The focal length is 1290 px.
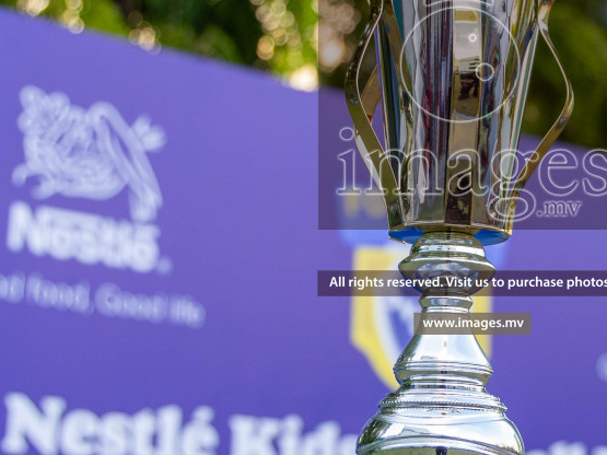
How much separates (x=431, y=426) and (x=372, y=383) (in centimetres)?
342

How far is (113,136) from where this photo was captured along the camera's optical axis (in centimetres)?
417

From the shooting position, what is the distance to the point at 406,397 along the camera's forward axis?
1284mm

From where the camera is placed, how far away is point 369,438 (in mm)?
1294

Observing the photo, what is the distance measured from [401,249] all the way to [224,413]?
0.88m

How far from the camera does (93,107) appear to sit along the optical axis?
4142 millimetres

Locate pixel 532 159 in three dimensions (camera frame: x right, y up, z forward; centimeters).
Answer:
(25, 7, 136)

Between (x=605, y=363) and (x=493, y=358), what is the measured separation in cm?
78

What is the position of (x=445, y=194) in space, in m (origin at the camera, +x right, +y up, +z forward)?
(0.14, 0.03, 1.27)

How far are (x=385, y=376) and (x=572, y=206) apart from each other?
3.03 metres

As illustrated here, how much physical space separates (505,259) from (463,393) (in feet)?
12.3

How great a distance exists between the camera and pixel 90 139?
413 cm

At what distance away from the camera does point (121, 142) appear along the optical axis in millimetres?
4181

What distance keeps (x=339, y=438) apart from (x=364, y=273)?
10.0 feet

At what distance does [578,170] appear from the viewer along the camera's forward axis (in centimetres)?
183

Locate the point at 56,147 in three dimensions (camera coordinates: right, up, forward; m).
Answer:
(-0.75, 0.25, 4.07)

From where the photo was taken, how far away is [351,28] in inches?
234

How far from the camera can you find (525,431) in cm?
505
